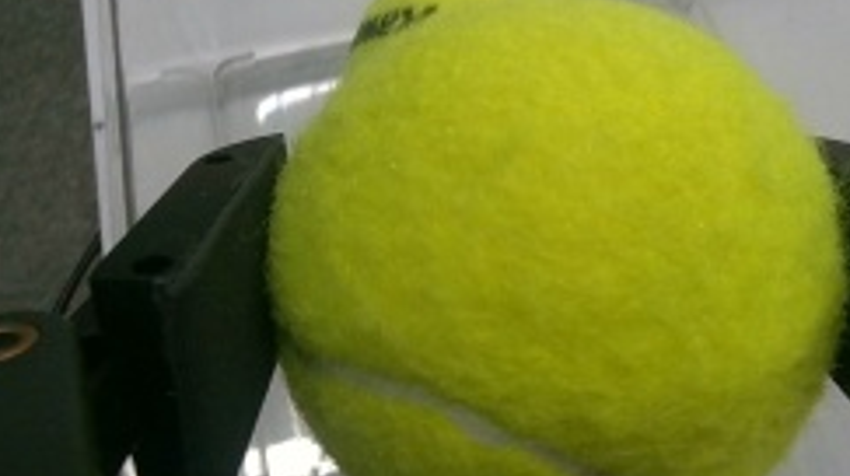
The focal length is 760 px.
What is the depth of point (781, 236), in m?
0.081
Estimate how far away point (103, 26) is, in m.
0.154
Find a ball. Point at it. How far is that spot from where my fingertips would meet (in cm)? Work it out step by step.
Where the fingertips would meet: at (526, 222), depth ≈ 10.8 cm
Ball: at (557, 278), depth ≈ 7.6 cm
Forward = object depth - fingertip depth = 7.6 - 10.8 = -3.2 cm
Right of the fingertips ≈ 0.2 cm
Down from the fingertips ≈ 0.7 cm
Distance = √(forward² + right² + down²) = √((-3.2)² + 0.2² + 0.7²) = 3.3 cm
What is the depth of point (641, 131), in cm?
7.8
